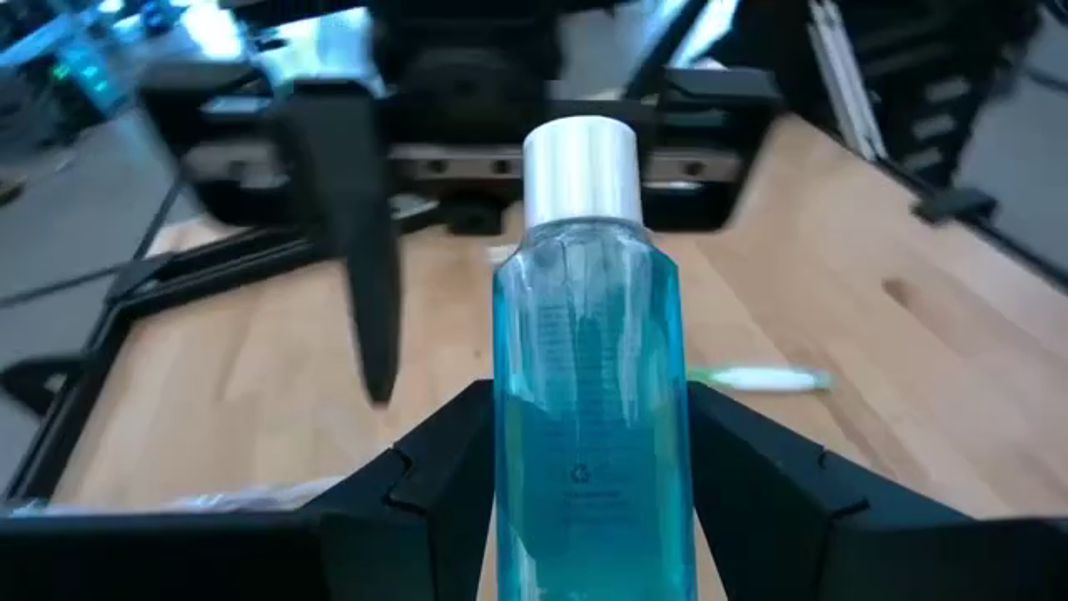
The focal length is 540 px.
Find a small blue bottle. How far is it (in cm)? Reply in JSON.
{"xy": [594, 494], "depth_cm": 8.9}
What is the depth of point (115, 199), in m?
2.788
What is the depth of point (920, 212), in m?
0.428
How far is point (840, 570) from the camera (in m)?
0.056
